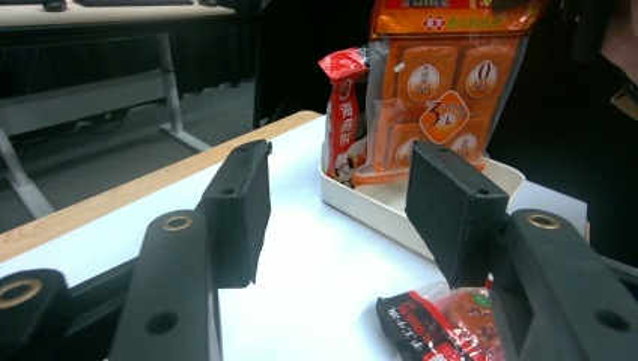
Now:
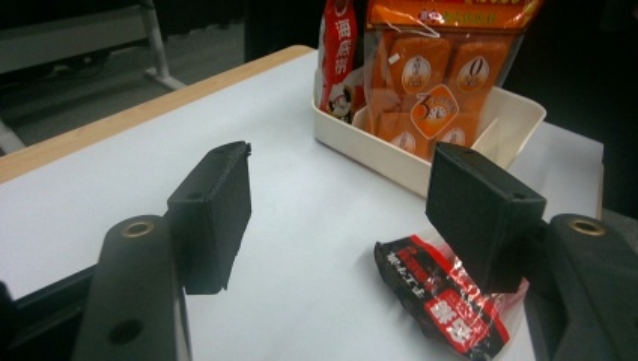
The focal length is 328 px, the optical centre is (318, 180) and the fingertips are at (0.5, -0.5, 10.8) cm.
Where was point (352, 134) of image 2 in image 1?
[355, 197]
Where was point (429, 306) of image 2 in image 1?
[427, 358]
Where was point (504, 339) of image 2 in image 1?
out of view
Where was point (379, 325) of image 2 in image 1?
out of view
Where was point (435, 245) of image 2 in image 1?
[432, 301]
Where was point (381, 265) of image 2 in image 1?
[383, 319]
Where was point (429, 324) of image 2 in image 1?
out of view
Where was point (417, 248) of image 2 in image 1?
[415, 304]
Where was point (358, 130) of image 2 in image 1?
[360, 194]
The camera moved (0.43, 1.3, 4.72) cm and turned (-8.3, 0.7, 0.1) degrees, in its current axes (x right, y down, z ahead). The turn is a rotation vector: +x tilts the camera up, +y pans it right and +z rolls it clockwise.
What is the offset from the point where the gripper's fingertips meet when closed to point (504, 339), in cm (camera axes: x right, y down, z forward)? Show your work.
Match in image 1: out of view, so can't triangulate
Depth ≈ 24.4 cm
Right of the camera ≈ 14.0 cm
Down from the camera ≈ 11.9 cm
Offset = (right, down, depth) - fingertips = (14.0, 11.9, 24.4) - (0.5, -0.5, 10.8) = (13.5, 12.4, 13.6) cm
Is that point where the fingertips would close? no
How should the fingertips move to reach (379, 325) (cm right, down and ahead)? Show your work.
Match in image 1: out of view, so can't triangulate
Depth ≈ 25.4 cm
Right of the camera = (x - centre x) · depth / focal length = (379 - 318) · 25.4 / 328 = 4.7 cm
Down from the camera = (y - centre y) · depth / focal length = (325 - 180) · 25.4 / 328 = 11.2 cm
Offset = (right, down, depth) - fingertips = (4.7, 11.2, 25.4) - (0.5, -0.5, 10.8) = (4.2, 11.7, 14.6) cm
Is that point where the fingertips would close? no
